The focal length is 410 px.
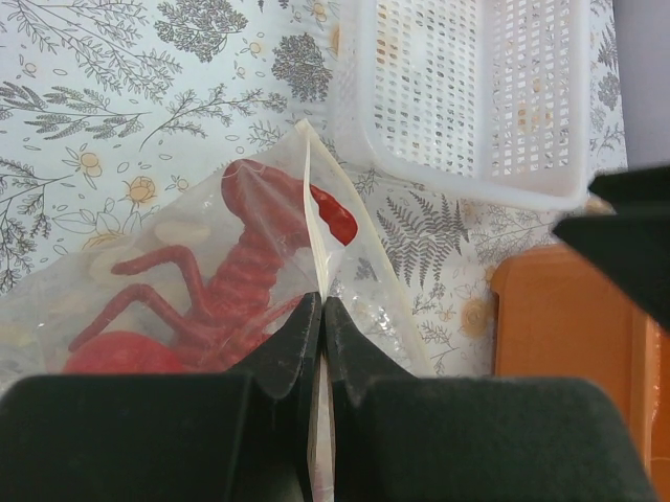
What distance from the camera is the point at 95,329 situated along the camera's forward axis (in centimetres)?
25.9

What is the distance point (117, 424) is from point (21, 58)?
1.088 ft

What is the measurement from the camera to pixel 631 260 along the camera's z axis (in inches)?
6.67

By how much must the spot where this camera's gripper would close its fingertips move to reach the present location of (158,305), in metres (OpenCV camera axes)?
(-0.107, 0.015, 0.114)

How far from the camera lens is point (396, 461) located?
0.098ft

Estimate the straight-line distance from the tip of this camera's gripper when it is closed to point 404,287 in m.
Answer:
0.275

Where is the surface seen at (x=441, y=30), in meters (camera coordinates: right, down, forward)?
(0.125, -0.245, 0.445)

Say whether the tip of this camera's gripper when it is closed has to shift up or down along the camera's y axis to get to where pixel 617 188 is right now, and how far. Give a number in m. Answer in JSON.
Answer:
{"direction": "up", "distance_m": 0.053}

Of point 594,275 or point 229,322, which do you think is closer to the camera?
point 229,322

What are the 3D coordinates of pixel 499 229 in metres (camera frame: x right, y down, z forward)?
(0.205, -0.030, 0.485)

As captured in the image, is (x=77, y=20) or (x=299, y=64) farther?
(x=299, y=64)

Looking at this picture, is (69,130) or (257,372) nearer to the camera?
(257,372)

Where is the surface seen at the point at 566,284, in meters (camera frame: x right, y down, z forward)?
(0.228, 0.029, 0.387)

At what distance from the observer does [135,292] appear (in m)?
0.268

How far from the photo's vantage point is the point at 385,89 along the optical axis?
1.330 ft

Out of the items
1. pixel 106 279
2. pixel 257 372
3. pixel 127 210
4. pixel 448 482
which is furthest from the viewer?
pixel 127 210

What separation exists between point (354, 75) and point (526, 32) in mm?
283

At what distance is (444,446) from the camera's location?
3.0cm

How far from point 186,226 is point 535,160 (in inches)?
13.68

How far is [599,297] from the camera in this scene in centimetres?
35.5

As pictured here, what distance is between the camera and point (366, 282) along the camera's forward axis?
0.394 m

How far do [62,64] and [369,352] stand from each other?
1.008 ft

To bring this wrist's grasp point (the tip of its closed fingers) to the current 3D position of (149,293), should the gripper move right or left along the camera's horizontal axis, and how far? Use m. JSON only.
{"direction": "left", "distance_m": 0.115}

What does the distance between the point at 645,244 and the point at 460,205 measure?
29.5 centimetres

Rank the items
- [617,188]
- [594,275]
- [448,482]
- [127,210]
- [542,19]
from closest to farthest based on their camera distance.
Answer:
[448,482] < [617,188] < [127,210] < [594,275] < [542,19]

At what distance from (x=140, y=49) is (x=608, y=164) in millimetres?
640

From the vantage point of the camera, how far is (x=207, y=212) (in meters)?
0.303
